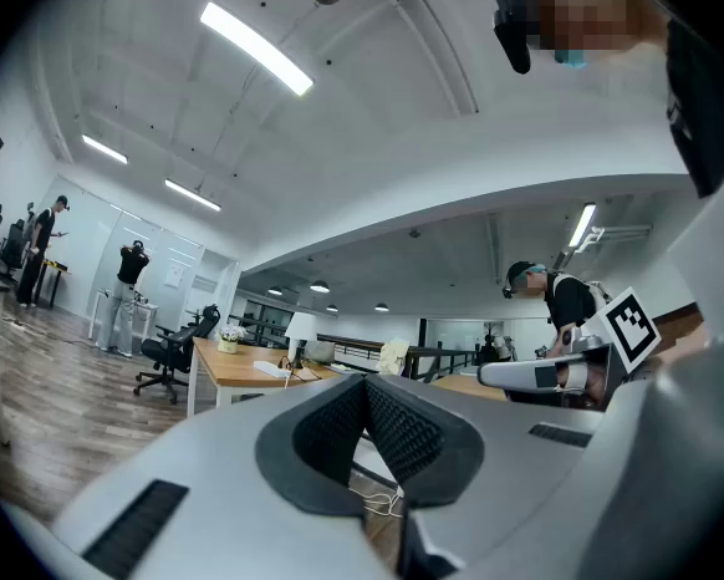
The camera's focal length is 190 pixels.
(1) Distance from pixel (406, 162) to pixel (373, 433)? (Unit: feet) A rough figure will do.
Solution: 8 feet
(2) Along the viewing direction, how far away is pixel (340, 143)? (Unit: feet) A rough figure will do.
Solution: 8 feet
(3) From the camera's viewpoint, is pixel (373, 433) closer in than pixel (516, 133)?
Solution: yes
